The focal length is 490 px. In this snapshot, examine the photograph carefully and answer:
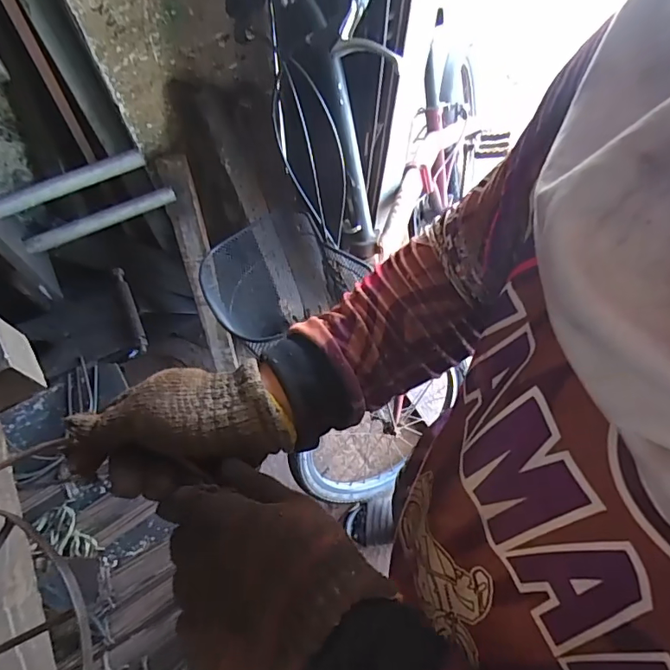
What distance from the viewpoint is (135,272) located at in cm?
119.0

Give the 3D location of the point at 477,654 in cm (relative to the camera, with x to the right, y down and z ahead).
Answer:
(8.1, 18.1, 27.1)

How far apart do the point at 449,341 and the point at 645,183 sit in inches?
8.82

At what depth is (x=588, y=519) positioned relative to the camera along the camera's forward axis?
8.48 inches

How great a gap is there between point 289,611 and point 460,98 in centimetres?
151.5

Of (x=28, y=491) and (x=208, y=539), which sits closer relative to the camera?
(x=208, y=539)

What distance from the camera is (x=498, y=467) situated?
257 millimetres

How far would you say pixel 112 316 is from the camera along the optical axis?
1.013m

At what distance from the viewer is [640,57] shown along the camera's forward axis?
184 mm

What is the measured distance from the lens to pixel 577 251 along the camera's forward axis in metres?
0.164

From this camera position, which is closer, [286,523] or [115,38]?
[286,523]

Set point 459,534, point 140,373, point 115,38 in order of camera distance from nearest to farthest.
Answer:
point 459,534 → point 115,38 → point 140,373

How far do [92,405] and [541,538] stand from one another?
91.1 cm

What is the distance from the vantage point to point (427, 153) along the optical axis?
4.076 ft

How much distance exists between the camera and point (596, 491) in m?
0.208

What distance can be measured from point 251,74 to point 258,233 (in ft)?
1.006

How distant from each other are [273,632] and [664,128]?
252mm

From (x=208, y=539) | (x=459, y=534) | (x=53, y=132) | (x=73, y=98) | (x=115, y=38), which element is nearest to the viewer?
(x=208, y=539)

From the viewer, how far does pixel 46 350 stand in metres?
0.963

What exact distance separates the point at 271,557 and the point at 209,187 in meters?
0.917

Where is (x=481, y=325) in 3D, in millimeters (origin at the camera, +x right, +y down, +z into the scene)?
(112, -6, 377)

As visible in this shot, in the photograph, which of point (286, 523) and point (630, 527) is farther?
point (286, 523)

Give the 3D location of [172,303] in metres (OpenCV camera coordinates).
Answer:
(-0.419, -0.077, 1.263)
